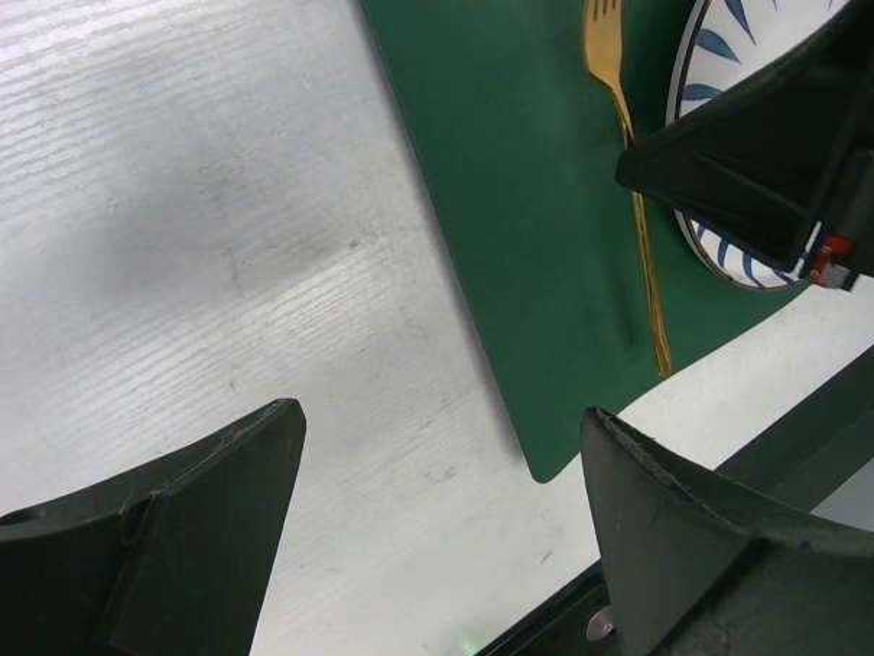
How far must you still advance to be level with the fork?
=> That'd be 5.7 inches.
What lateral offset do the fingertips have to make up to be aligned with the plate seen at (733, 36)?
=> 5.2 inches to the right.
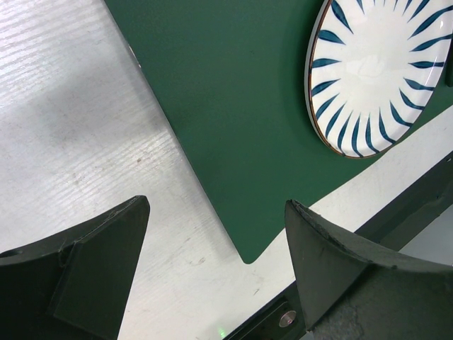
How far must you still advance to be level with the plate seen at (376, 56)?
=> That'd be 7.5 inches.
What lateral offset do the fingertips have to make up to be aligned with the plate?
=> 6.2 inches to the right.
